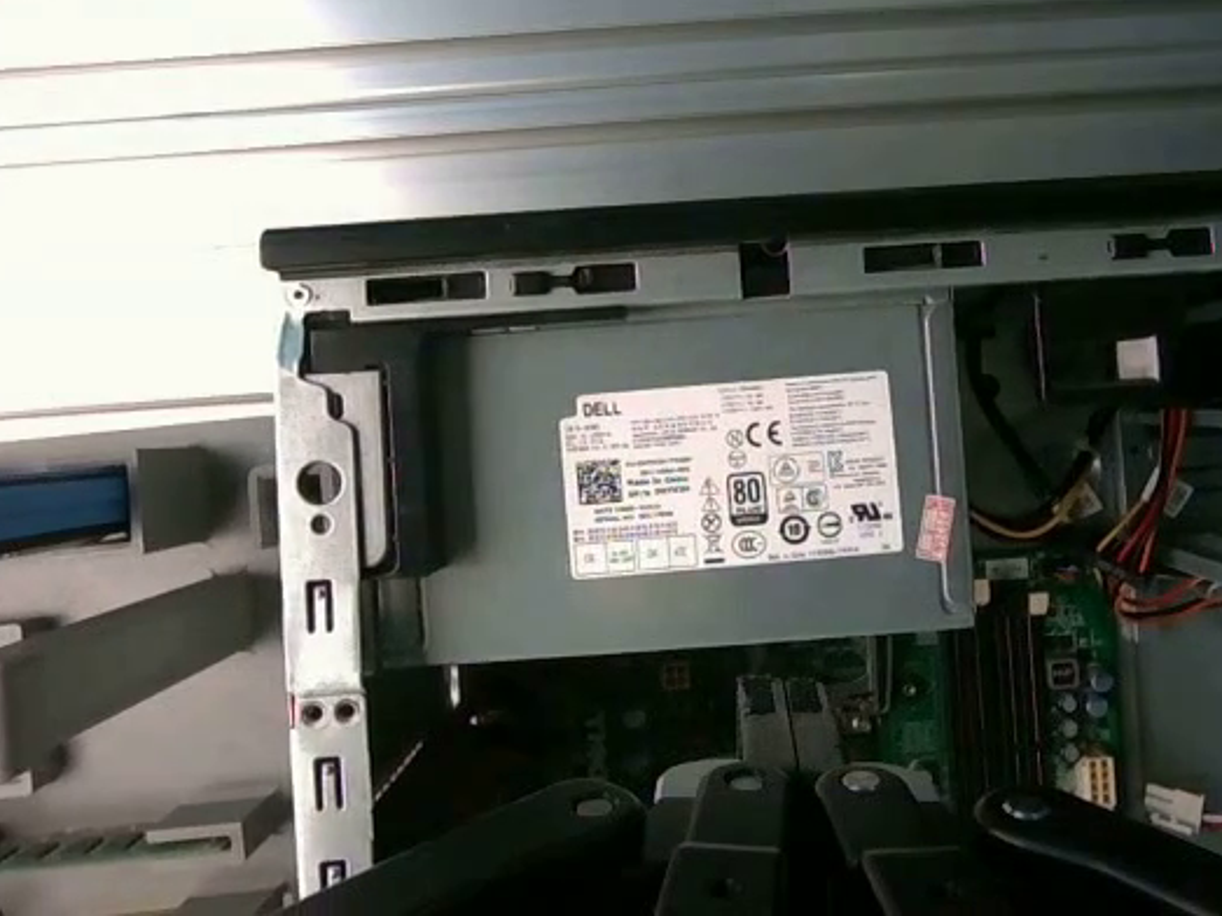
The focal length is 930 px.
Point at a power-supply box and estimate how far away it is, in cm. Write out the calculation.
Pixel: (692, 470)
Edges: (439, 495), (961, 460)
Size in the image = sqrt((961 - 439)**2 + (495 - 460)**2) = 523 px
Real size ~ 12.2 cm
Distance from the camera = focal length * real size / size in the image = 930 * 12.2 / 523 = 21.7 cm
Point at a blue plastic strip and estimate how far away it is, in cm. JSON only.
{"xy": [38, 510], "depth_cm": 28.8}
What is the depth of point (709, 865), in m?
0.09
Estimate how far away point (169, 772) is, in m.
0.36
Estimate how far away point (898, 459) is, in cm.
21.6
